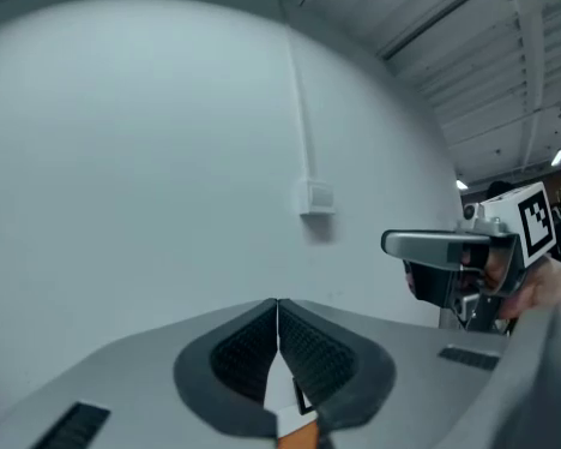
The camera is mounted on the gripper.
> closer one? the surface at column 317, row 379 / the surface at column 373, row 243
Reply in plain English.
The closer one is the surface at column 317, row 379.
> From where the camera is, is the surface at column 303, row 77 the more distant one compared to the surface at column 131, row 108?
yes
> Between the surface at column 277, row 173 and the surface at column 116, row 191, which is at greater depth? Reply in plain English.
The surface at column 277, row 173, by depth.
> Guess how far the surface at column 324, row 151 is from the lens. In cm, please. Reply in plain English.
Maybe 53.2 cm.
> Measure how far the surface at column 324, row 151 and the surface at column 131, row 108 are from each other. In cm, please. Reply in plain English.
Around 53.6 cm.
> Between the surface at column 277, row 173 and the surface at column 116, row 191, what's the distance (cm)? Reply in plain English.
That's roughly 36.6 cm.
